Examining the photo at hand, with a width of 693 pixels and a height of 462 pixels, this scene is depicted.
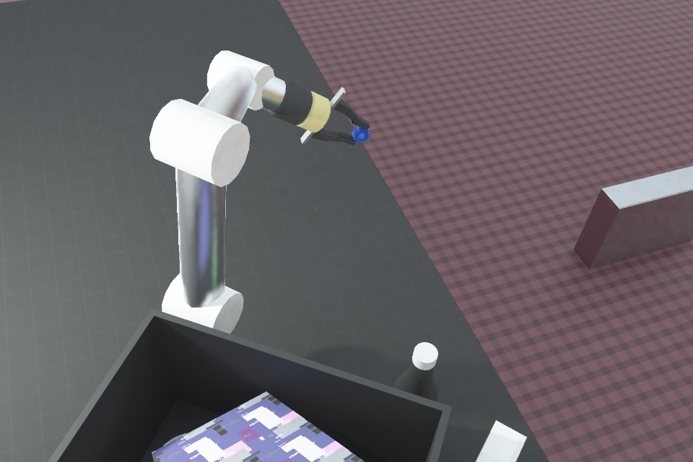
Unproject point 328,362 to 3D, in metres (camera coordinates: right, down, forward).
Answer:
(-0.030, 0.211, 1.086)

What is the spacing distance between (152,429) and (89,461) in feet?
0.55

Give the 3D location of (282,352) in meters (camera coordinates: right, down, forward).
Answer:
(-0.080, 0.151, 0.838)

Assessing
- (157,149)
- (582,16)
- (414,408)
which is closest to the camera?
(157,149)

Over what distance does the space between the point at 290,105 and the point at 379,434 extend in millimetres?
566

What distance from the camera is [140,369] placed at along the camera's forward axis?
0.87 m

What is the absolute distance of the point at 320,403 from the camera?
0.88 meters

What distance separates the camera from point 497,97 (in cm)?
310.7

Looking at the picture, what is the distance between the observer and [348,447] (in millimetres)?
946

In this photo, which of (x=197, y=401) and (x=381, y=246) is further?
(x=381, y=246)

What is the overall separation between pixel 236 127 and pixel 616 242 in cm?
191.7

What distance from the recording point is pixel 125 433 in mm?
882

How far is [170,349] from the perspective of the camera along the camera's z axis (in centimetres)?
91.7

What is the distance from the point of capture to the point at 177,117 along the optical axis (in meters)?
0.74

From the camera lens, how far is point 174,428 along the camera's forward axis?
0.99 m

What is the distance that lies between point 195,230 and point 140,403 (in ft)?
0.86

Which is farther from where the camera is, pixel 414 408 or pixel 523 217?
pixel 523 217

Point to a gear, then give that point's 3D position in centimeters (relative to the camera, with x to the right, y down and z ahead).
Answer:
[360,134], at (2.7, -18.3, 128.1)
